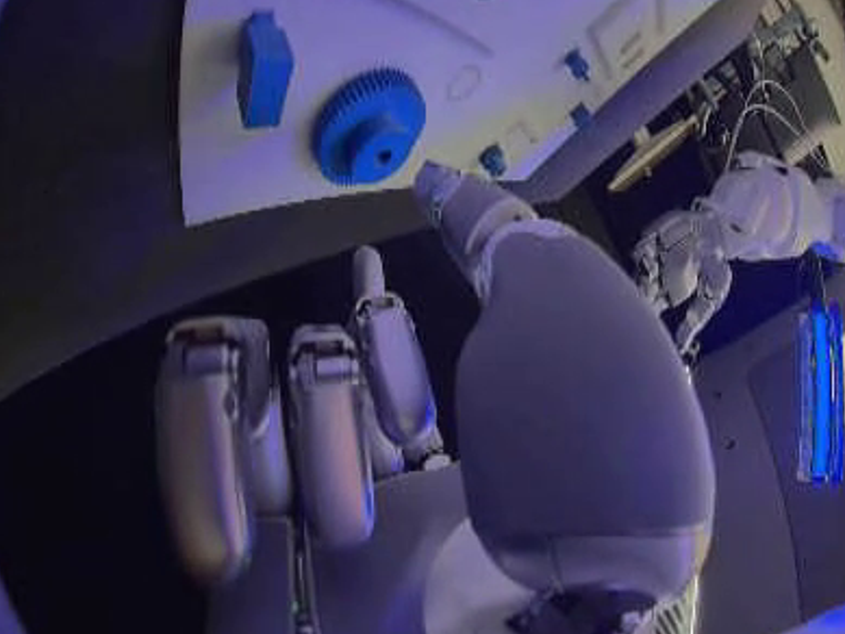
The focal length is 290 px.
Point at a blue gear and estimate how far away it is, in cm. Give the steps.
Pixel: (368, 129)
Edges: (323, 173), (414, 83)
Size in the image = sqrt((414 - 323)^2 + (173 - 83)^2) = 128 px
Physical size ≈ 5.5 cm
Distance = focal length * physical size / size in the image = 290 * 5.5 / 128 = 12.5 cm
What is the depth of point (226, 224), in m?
0.136
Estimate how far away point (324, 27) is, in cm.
8.0
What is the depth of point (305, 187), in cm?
15.2
